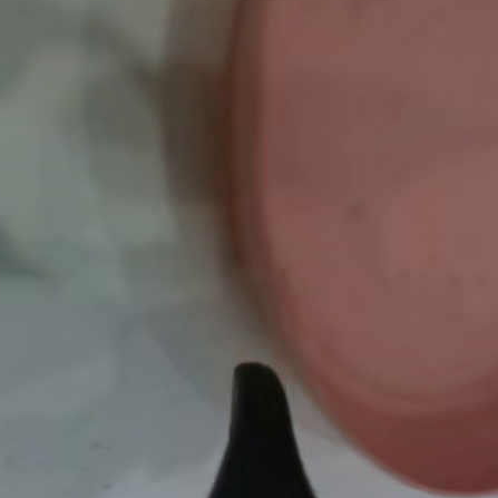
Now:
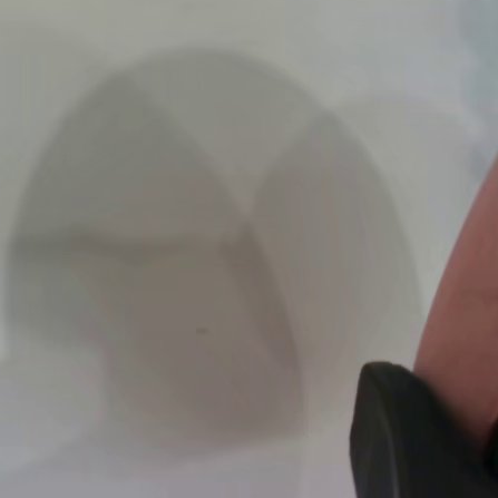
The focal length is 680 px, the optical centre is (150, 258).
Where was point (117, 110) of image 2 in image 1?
out of view
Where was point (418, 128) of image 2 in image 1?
out of view
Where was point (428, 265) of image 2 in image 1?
out of view
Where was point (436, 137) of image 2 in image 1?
out of view
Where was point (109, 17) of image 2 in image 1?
out of view
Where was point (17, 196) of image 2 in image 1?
out of view
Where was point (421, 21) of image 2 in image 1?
out of view
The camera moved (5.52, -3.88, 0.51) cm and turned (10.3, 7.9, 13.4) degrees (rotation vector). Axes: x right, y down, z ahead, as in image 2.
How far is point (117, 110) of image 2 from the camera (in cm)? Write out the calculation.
Same point in image 1: out of view, so can't triangulate
Depth by eye ≈ 20.5 cm
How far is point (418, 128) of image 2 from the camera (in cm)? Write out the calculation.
Same point in image 1: out of view, so can't triangulate
Depth by eye ≈ 30.9 cm
